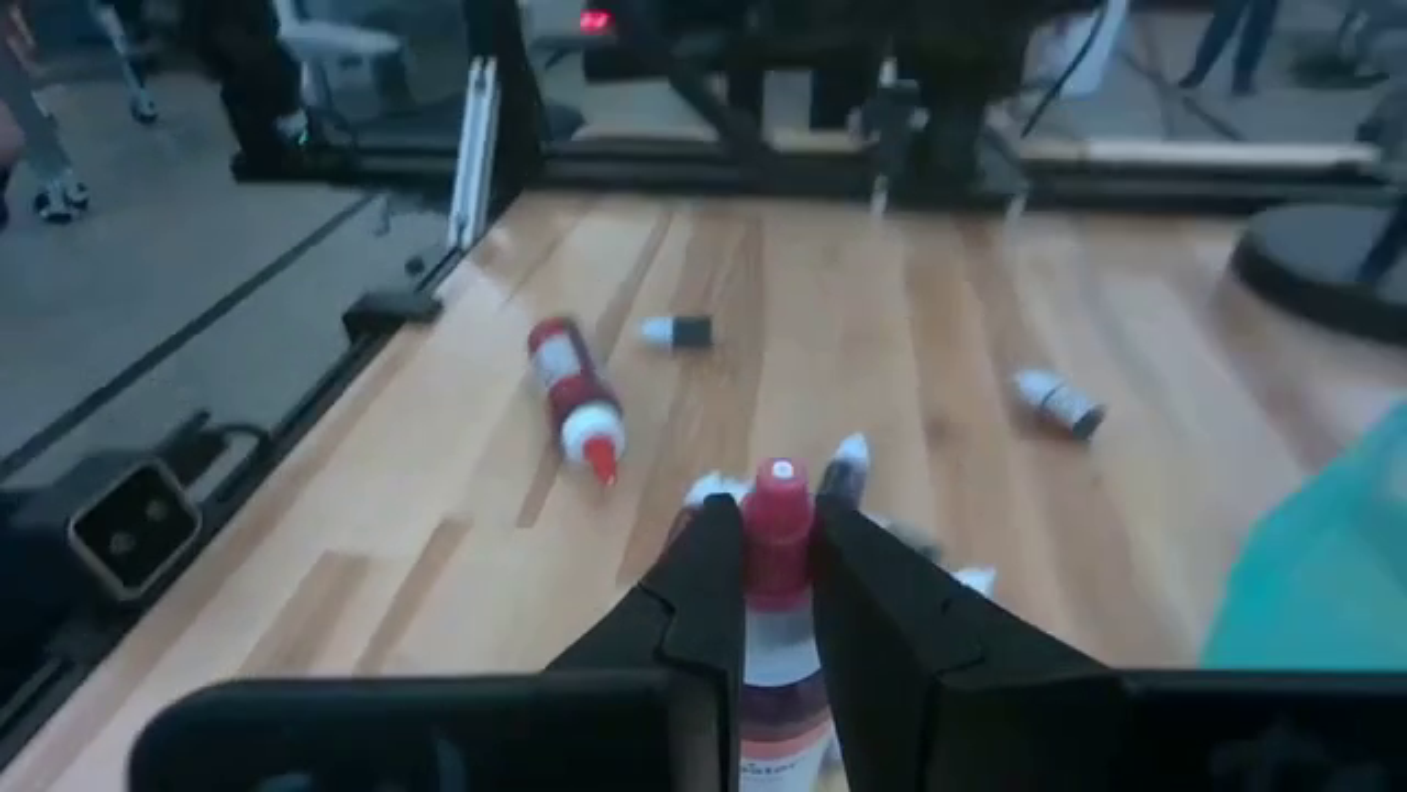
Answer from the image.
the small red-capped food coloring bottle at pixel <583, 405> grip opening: 0.033 meters
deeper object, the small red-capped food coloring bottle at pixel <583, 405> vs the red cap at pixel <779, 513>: The small red-capped food coloring bottle
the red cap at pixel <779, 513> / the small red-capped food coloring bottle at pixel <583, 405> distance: 0.246 meters
